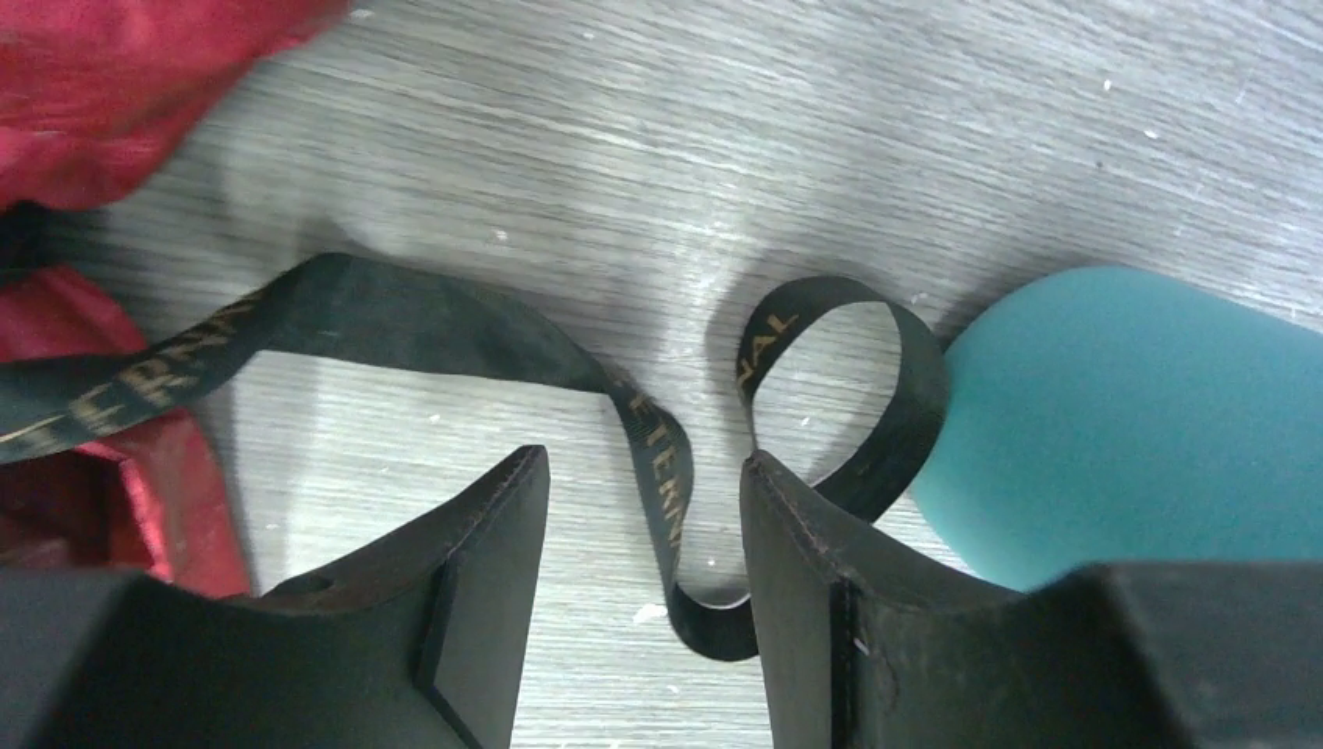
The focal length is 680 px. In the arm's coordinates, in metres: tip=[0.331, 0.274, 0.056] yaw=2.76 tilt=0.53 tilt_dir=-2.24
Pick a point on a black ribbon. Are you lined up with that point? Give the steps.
Black ribbon: pixel (361, 311)
Where the gripper would land: (618, 396)
Offset right in the picture ≈ -0.062 m
Offset up in the picture ≈ 0.028 m
Picture right, in the arm's axes = (cos(yaw), sin(yaw)) = (cos(2.76), sin(2.76)) = (-0.928, 0.372)
Picture up, in the arm's axes = (-sin(yaw), cos(yaw)) = (-0.372, -0.928)
Move = offset right × picture right + offset up × picture up = -0.062 × (-0.928, 0.372) + 0.028 × (-0.372, -0.928) = (0.047, -0.049) m
Target = tip + move = (0.331, 0.274) + (0.047, -0.049) = (0.378, 0.225) m
Distance to move = √(0.047² + (-0.049)²) = 0.068 m
Lined up (within 0.02 m)? 0.068 ≥ 0.02, so no
